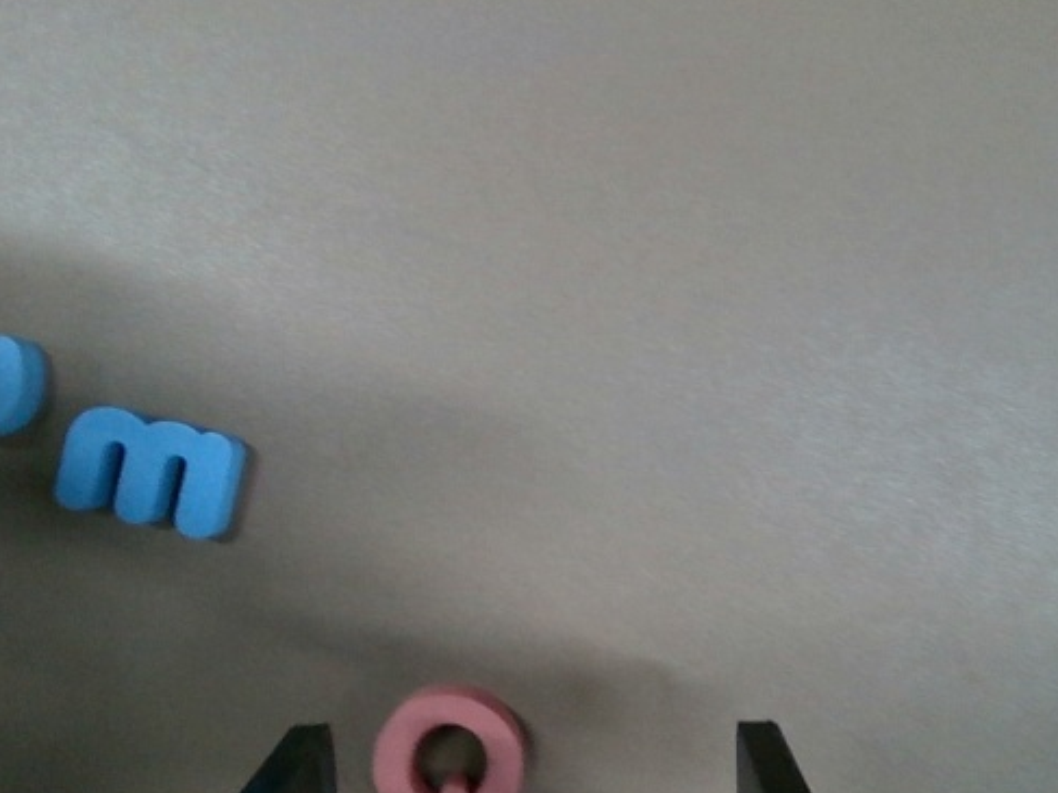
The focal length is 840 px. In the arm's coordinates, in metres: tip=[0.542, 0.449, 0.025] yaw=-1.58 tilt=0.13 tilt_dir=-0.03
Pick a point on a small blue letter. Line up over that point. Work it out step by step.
Small blue letter: pixel (124, 459)
Going straight down, the gripper lands at: (542, 702)
Gap right in the picture ≈ -0.095 m
Gap up in the picture ≈ 0.057 m
Picture right, in the arm's axes = (cos(yaw), sin(yaw)) = (cos(-1.58), sin(-1.58)) = (-0.009, -1.000)
Picture up, in the arm's axes = (-sin(yaw), cos(yaw)) = (1.000, -0.009)
Move = gap right · picture right + gap up · picture up = -0.095 · (-0.009, -1.000) + 0.057 · (1.000, -0.009) = (0.058, 0.094) m
Goal = tip + move = (0.542, 0.449) + (0.058, 0.094) = (0.600, 0.543) m
Distance to move = √(0.058² + 0.094²) = 0.110 m
Lined up already (within 0.02 m)? 0.110 ≥ 0.02, so no
